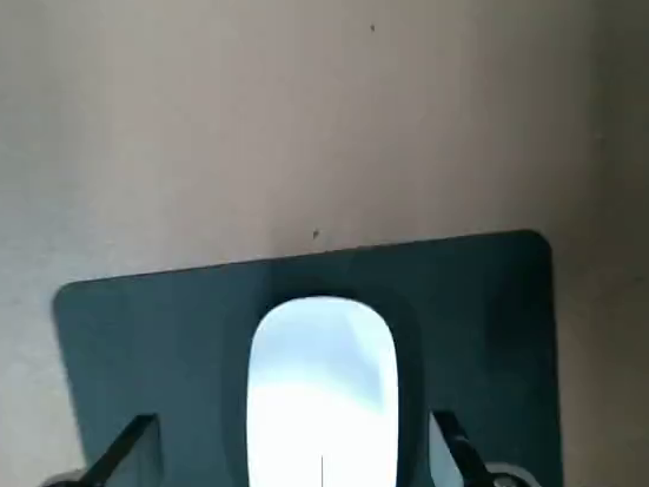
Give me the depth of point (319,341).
The depth is 17.2 centimetres.
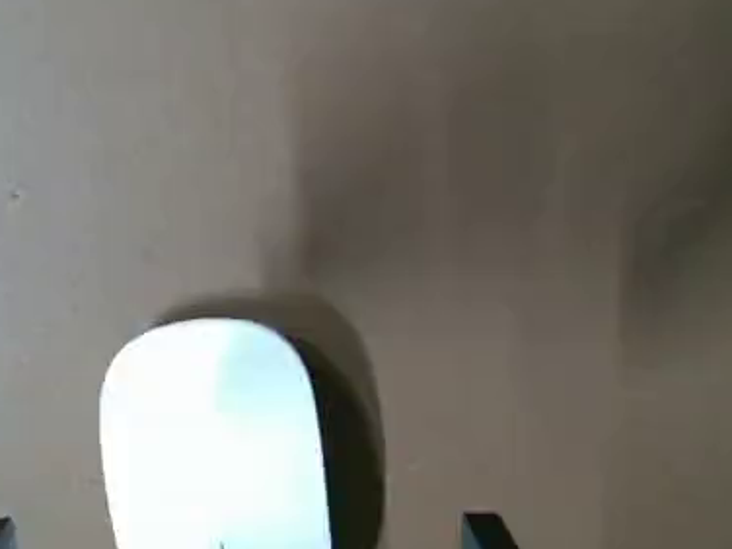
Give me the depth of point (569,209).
The depth is 20.0 centimetres.
